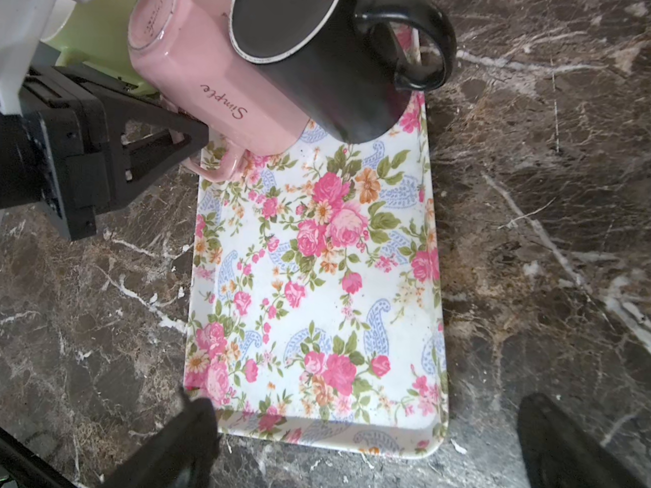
Suppose the robot is aiming for the pink mug seen at (201, 75) but is positioned above the black mug seen at (305, 44) by mistake. To fix this, should it move left or right?
left
Would choosing the pink mug seen at (201, 75) be an error if the request was for whichever of the pink mug seen at (201, 75) and the black mug seen at (305, 44) is further left in the image?
no
